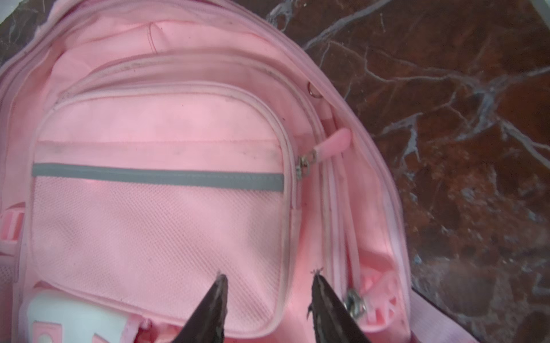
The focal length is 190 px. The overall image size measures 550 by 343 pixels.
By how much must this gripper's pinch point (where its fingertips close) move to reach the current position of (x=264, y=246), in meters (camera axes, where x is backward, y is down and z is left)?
(-0.022, -0.009, 0.003)

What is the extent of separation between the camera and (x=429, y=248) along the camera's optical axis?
142mm

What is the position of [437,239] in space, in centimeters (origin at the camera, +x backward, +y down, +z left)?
(-14.1, 4.6, -12.4)

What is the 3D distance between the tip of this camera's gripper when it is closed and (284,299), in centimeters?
2.9

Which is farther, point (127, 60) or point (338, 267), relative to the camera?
point (127, 60)

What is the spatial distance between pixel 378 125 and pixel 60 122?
254 mm

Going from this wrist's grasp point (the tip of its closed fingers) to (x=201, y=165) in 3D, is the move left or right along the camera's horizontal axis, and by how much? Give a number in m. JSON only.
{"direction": "left", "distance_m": 0.044}

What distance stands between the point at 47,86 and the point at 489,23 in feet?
1.154

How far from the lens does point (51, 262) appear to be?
0.158 metres

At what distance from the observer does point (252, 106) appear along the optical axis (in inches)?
4.85

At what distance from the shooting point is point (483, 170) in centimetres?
13.5

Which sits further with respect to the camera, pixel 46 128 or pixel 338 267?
pixel 46 128

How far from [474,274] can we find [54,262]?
32.0cm

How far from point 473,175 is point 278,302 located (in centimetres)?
15.8

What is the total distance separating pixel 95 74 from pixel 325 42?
190mm

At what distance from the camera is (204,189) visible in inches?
4.88

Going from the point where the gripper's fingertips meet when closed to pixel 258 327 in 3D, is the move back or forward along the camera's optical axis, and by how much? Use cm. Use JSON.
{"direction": "forward", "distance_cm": 2.0}

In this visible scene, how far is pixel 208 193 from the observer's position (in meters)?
0.123

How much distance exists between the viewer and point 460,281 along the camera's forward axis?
5.43 inches

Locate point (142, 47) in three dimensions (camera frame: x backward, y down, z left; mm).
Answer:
(-149, -91, 97)

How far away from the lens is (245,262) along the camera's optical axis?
0.390 ft

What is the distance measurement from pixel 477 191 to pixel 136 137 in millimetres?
245

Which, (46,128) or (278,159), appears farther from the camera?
(46,128)

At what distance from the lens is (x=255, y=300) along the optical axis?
0.381 feet

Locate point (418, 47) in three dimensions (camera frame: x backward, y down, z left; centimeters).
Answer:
(-14.5, -8.8, -11.3)
